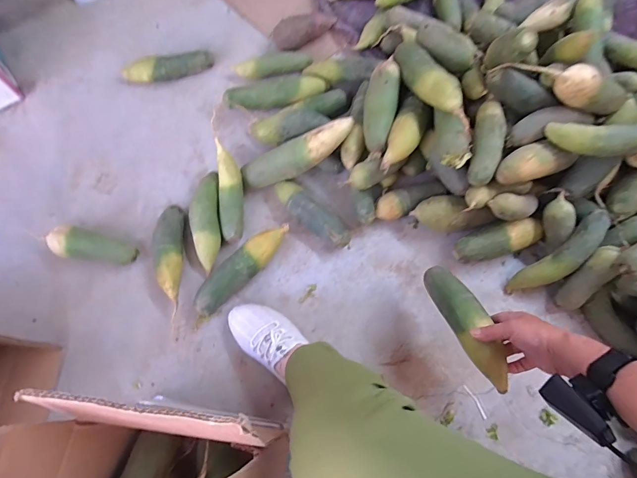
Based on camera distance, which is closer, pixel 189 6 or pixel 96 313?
pixel 96 313

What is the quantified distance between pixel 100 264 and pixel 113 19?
75.1 cm

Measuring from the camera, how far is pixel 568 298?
0.692 m

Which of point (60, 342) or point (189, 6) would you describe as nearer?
point (60, 342)

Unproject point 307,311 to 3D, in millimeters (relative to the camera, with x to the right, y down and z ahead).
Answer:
(-22, 142, 740)

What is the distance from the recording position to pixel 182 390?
2.334 feet

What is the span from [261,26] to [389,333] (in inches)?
34.84

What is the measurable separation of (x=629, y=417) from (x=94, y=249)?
2.828 feet

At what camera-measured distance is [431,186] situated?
0.784m

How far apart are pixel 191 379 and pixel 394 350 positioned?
38.3 centimetres

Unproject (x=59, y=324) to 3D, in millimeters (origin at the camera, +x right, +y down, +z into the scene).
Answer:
(-509, 169, 751)

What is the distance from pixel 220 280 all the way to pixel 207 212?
0.148 m

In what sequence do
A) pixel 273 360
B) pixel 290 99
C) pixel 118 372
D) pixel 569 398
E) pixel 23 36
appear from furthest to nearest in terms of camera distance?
pixel 23 36 > pixel 290 99 > pixel 118 372 > pixel 273 360 > pixel 569 398

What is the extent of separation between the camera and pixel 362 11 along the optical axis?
1026mm

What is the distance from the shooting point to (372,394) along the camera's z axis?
30.2 centimetres

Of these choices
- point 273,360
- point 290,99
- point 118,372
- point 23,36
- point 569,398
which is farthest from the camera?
point 23,36

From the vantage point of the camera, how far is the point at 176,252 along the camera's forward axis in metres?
0.750

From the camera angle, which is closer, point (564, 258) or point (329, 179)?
point (564, 258)

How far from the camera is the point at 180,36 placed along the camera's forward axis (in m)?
1.071

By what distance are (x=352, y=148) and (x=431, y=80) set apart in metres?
0.188

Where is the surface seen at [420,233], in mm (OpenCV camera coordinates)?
(212, -11, 795)

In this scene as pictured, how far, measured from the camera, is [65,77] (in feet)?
3.295

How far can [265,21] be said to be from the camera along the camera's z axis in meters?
1.063
